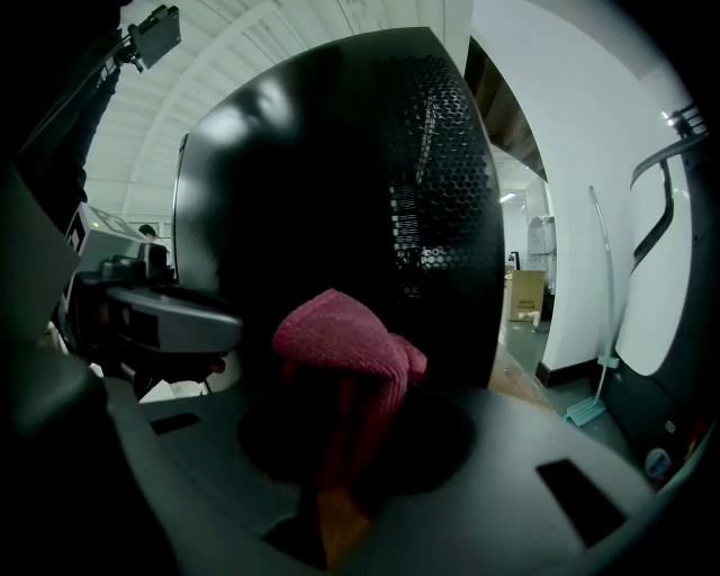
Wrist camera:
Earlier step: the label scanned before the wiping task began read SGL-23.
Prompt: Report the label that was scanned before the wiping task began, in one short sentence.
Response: The scanned label was SGL-23.

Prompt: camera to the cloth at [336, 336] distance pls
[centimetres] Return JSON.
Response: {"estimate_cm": 8.8}

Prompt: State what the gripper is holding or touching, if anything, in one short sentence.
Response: The gripper is holding a reddish-pink cloth.

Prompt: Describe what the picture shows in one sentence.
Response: A wide-angle view shows a reddish-pink cloth in front of a large, glossy black panel, with a white wall, a broom and a cardboard box in the room to the right.

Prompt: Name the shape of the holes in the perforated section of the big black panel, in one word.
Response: Hexagonal

